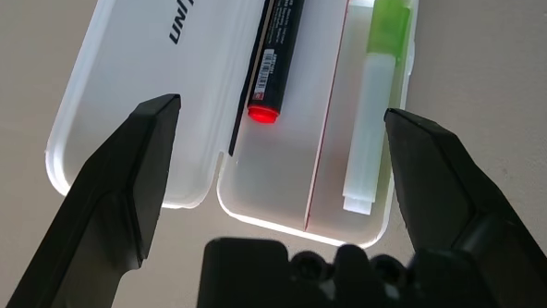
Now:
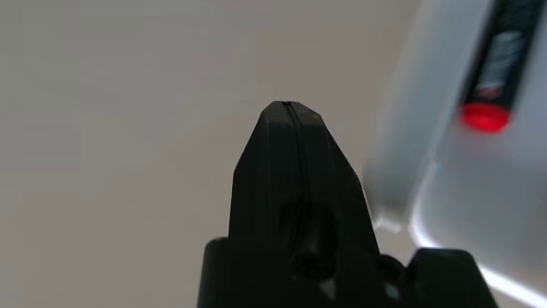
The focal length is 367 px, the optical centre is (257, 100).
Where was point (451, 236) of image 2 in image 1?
[247, 203]
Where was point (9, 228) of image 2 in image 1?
out of view
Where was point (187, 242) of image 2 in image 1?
hidden
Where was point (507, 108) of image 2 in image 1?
[275, 103]
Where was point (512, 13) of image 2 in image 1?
[273, 32]
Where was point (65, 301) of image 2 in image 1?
out of view
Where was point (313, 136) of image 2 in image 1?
on the gripper
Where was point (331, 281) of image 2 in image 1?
on the gripper
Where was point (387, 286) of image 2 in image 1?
on the gripper
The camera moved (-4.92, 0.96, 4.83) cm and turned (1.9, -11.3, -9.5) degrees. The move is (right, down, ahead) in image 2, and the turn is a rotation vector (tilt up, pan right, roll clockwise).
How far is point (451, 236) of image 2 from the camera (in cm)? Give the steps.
Same point in image 1: (247, 203)
Lens distortion: small
Corrected for the turn = (247, 203) rotated by (-1.9, 11.3, 9.5) degrees = (302, 220)
Shift in x = 302 - 451 = -149 px
Pixels from centre = 302 - 257 = 45 px
Depth = (focal length · move right - pixels from centre · move ahead) / shift = (367 · (-4.92) - 45 · 4.83) / (-149) = (-1805.64 - 217.35) / (-149) = -2022.99 / (-149) = 13.6 cm
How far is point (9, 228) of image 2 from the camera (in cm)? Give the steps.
Same point in image 1: out of view, so can't triangulate
Estimated depth ≈ 21.7 cm
